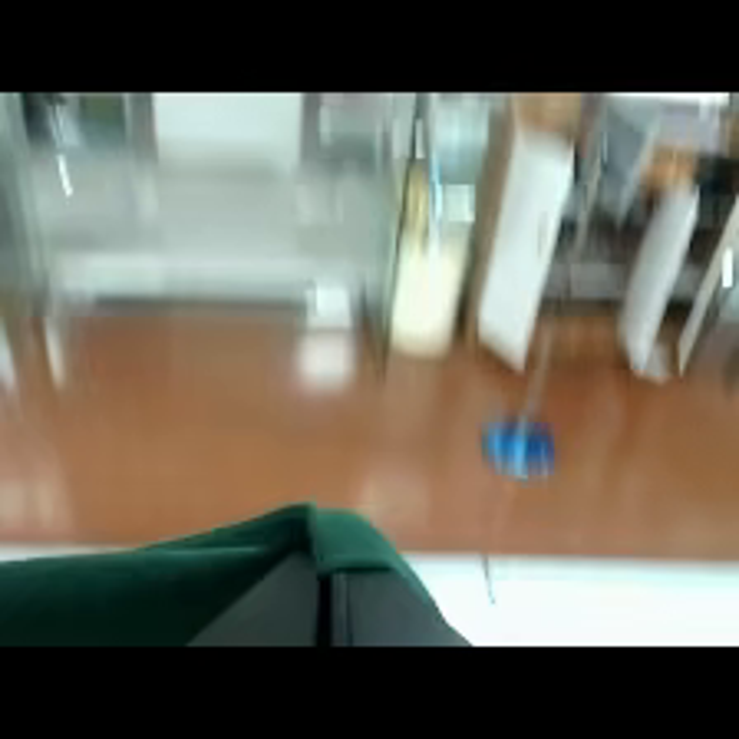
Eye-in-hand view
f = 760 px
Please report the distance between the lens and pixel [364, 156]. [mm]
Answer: approximately 2360 mm
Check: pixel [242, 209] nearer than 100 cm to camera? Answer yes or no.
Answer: no
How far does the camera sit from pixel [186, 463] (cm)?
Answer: approximately 192.6 cm
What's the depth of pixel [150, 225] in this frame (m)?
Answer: approximately 2.341 m
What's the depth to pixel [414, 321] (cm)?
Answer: approximately 257.6 cm
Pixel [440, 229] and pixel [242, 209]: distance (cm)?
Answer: approximately 63.1 cm
